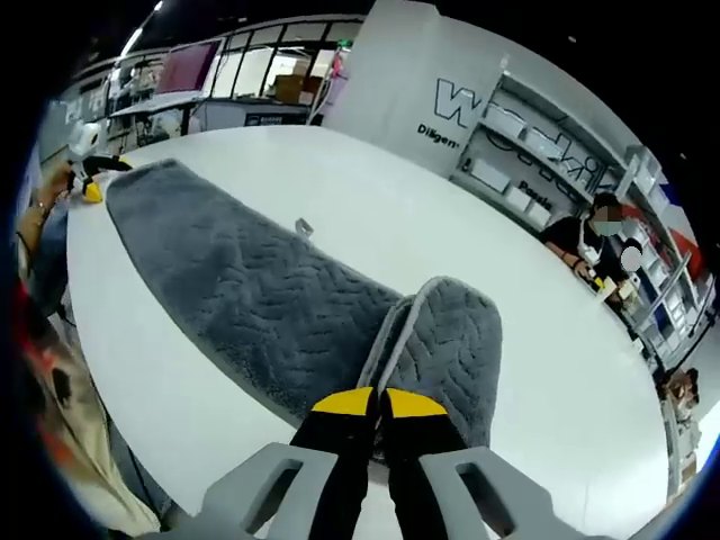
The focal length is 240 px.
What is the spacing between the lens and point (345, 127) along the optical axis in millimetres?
2329

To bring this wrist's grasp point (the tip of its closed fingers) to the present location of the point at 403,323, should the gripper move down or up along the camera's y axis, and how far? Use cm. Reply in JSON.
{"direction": "up", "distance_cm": 2.6}

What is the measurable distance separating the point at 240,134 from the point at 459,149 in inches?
89.12

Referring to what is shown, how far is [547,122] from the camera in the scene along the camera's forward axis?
156.1cm

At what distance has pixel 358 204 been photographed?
0.419m

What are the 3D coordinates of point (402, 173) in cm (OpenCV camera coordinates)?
(9.7, -35.3, 73.3)

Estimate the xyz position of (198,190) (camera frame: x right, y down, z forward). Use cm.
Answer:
(-27.0, -13.9, 27.7)

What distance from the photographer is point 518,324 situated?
0.317 m

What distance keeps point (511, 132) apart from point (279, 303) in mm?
2448

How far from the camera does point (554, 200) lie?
6.427 feet

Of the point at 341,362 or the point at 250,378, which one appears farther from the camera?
the point at 341,362

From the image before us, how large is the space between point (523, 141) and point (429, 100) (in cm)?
108.1

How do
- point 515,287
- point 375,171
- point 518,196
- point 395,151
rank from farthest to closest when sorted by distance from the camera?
point 395,151 → point 518,196 → point 375,171 → point 515,287

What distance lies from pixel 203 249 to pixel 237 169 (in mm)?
272

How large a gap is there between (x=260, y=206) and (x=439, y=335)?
297 millimetres

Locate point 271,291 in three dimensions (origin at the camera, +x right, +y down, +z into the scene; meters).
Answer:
(-0.092, 0.011, 0.202)

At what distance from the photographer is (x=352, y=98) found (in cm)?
209.6

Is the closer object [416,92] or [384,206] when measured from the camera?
[384,206]

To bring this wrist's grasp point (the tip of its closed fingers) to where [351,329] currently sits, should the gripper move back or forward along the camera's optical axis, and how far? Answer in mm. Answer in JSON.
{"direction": "forward", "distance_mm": 78}

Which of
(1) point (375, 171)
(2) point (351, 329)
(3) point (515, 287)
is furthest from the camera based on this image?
(1) point (375, 171)

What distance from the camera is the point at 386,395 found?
9.9 cm

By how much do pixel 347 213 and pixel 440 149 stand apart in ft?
7.934

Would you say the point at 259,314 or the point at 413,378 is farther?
the point at 259,314

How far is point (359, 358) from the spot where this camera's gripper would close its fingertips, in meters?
0.063

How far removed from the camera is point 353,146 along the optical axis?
84.1cm

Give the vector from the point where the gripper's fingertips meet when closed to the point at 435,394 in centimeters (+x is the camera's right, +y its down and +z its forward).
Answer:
(2.6, 1.2, -0.1)

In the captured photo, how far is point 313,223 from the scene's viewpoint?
32.1 centimetres
